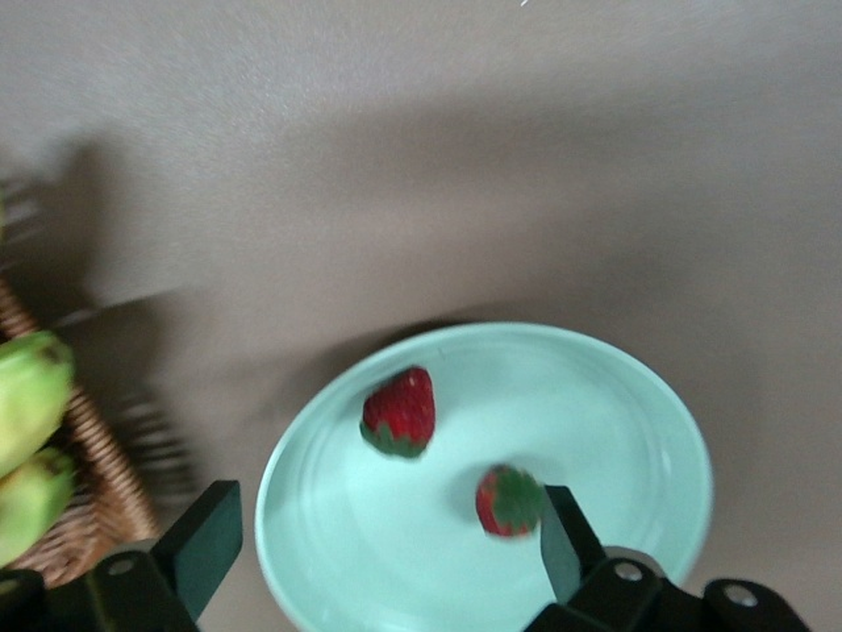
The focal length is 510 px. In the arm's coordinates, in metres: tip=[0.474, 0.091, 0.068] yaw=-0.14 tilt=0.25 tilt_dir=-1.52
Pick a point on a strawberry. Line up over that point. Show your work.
Strawberry: pixel (399, 414)
Where the gripper would land: (394, 448)
Error right in the image ≈ 0.002 m
Error up in the image ≈ 0.013 m
Image right, in the arm's axes = (cos(yaw), sin(yaw)) = (cos(-0.14), sin(-0.14)) = (0.990, -0.140)
Image up, in the arm's axes = (-sin(yaw), cos(yaw)) = (0.140, 0.990)
Move = error right × image right + error up × image up = 0.002 × (0.990, -0.140) + 0.013 × (0.140, 0.990) = (0.004, 0.013) m
Target = tip + move = (0.474, 0.091) + (0.004, 0.013) = (0.478, 0.104) m
Distance to move = √(0.004² + 0.013²) = 0.014 m
Lined up before the move (within 0.02 m)? 0.014 < 0.02, so yes
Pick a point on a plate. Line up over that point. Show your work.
Plate: pixel (372, 540)
Where the gripper would land: (394, 448)
Error right in the image ≈ -0.013 m
Error up in the image ≈ -0.072 m
Image right, in the arm's axes = (cos(yaw), sin(yaw)) = (cos(-0.14), sin(-0.14)) = (0.990, -0.140)
Image up, in the arm's axes = (-sin(yaw), cos(yaw)) = (0.140, 0.990)
Move = error right × image right + error up × image up = -0.013 × (0.990, -0.140) + (-0.072) × (0.140, 0.990) = (-0.023, -0.069) m
Target = tip + move = (0.474, 0.091) + (-0.023, -0.069) = (0.451, 0.022) m
Distance to move = √((-0.023)² + (-0.069)²) = 0.073 m
Lined up before the move (within 0.02 m)? 0.073 ≥ 0.02, so no
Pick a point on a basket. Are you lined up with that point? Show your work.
Basket: pixel (109, 512)
Where the gripper would land: (394, 448)
Error right in the image ≈ -0.124 m
Error up in the image ≈ -0.034 m
Image right, in the arm's axes = (cos(yaw), sin(yaw)) = (cos(-0.14), sin(-0.14)) = (0.990, -0.140)
Image up, in the arm's axes = (-sin(yaw), cos(yaw)) = (0.140, 0.990)
Move = error right × image right + error up × image up = -0.124 × (0.990, -0.140) + (-0.034) × (0.140, 0.990) = (-0.128, -0.016) m
Target = tip + move = (0.474, 0.091) + (-0.128, -0.016) = (0.346, 0.075) m
Distance to move = √((-0.128)² + (-0.016)²) = 0.129 m
Lined up (within 0.02 m)? 0.129 ≥ 0.02, so no
